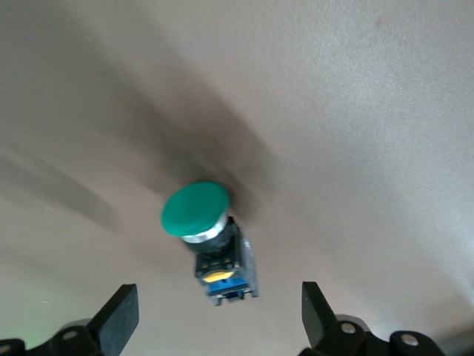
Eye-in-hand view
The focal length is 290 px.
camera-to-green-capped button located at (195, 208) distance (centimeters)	15.4
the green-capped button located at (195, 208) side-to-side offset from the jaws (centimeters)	left by 1.3
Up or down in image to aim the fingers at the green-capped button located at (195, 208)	up
